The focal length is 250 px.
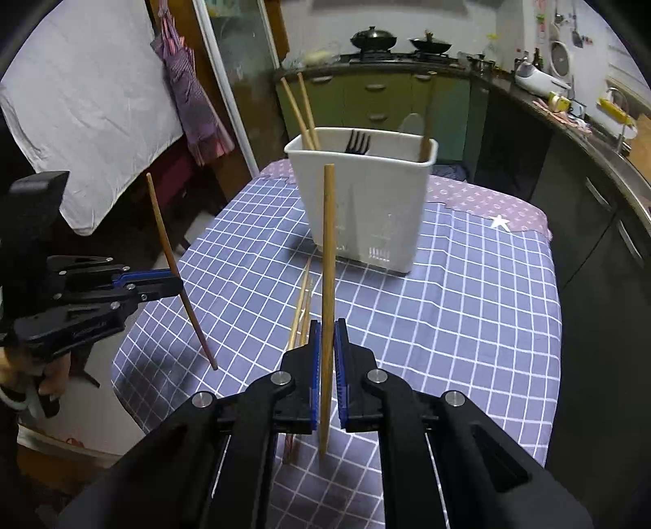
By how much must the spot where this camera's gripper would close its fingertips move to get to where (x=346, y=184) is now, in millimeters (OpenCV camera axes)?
(22, -118, 103)

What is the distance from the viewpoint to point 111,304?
0.120 metres

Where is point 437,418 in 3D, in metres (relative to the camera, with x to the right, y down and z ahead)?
(0.035, 0.046, 0.061)

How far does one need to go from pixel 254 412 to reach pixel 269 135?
5.425 feet

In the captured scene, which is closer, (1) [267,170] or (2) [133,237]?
(1) [267,170]

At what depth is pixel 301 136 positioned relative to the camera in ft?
0.825

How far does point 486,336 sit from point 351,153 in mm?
262

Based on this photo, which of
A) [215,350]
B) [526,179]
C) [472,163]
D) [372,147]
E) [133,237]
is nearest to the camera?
[372,147]

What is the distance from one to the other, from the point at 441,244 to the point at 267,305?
25.1cm

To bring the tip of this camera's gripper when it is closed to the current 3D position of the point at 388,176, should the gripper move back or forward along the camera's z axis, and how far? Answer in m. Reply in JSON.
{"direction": "forward", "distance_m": 0.075}

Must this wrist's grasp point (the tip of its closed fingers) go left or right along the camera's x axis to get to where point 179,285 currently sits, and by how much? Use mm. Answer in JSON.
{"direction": "left", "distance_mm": 124}

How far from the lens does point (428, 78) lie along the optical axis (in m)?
1.114

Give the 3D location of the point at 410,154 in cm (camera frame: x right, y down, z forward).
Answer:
(9.0, -11.8, 22.9)

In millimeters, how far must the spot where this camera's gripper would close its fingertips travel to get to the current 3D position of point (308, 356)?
37

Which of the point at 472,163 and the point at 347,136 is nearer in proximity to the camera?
the point at 347,136

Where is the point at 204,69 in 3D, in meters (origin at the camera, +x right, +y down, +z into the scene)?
(-0.556, -0.937, 0.801)

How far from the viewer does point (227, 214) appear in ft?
1.492

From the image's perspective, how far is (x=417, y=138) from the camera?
0.214 m

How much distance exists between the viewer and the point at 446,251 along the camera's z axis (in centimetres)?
31.6

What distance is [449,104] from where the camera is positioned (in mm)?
1219

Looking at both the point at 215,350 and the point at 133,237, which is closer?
the point at 215,350

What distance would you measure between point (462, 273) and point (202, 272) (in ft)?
1.261

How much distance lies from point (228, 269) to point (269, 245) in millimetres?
74

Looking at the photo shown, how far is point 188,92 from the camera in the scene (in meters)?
0.829

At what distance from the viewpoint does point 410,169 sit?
0.187 metres

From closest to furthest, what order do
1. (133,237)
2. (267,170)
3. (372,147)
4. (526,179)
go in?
(372,147), (267,170), (526,179), (133,237)

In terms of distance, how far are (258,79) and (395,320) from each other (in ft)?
5.161
